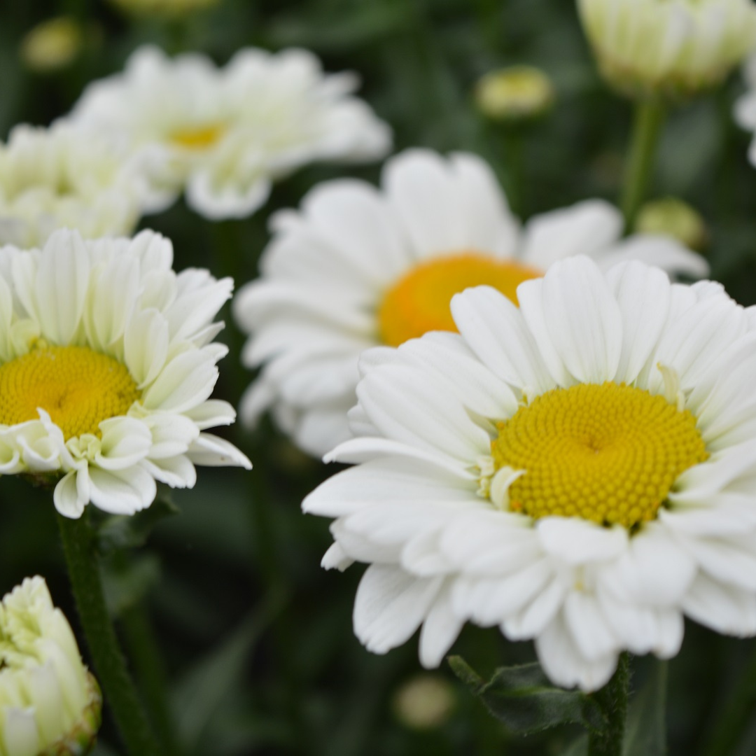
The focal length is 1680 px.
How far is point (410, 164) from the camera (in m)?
0.27
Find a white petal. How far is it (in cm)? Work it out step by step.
Pixel: (421, 412)
Endpoints: (362, 379), (488, 451)
Size in the image = √((488 - 362)² + (451 - 379)²) = 145 px
Physical size ≈ 1.6 cm
Distance from the camera = focal length × physical size / size in the image = 1680 × 1.6 / 145 = 18.5 cm
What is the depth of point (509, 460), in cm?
18.4
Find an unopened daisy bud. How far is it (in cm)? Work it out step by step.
Pixel: (514, 94)
Endpoints: (474, 96), (554, 90)
Size in the image = √((554 - 474)² + (96 - 90)²) = 80 px
Physical size ≈ 1.3 cm
Distance from the camera = focal length × physical size / size in the image = 1680 × 1.3 / 80 = 27.3 cm
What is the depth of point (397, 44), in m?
0.34
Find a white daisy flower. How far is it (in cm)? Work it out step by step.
Pixel: (400, 278)
Endpoints: (245, 350), (604, 202)
Size in the image = √((604 - 245)² + (350 - 202)²) = 388 px
Physical size ≈ 6.1 cm
Distance from the camera = focal length × physical size / size in the image = 1680 × 6.1 / 388 = 26.4 cm
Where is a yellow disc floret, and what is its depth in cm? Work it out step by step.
Pixel: (597, 453)
Endpoints: (494, 460), (705, 446)
Size in the image = √((705 - 494)² + (460 - 446)²) = 211 px
Physical size ≈ 2.3 cm
Distance from the camera = focal length × physical size / size in the image = 1680 × 2.3 / 211 = 18.3 cm
